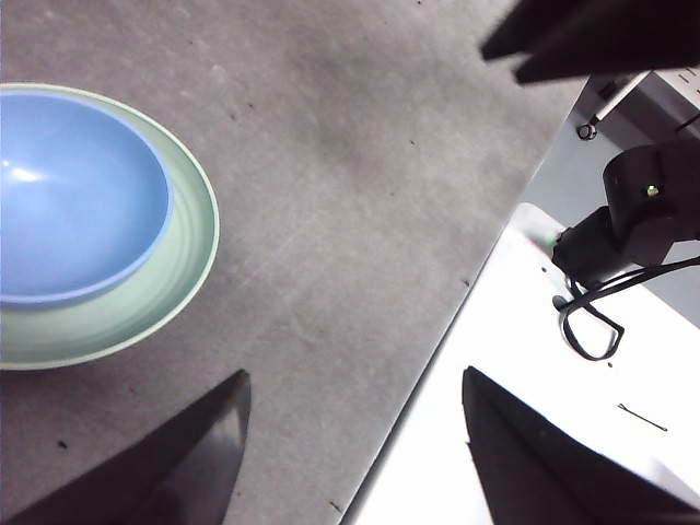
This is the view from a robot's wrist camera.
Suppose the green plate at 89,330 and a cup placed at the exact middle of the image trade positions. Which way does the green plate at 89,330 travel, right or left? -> Right
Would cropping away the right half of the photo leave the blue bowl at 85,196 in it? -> Yes
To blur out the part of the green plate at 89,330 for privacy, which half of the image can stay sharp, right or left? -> Right
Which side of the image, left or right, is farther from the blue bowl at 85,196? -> Right
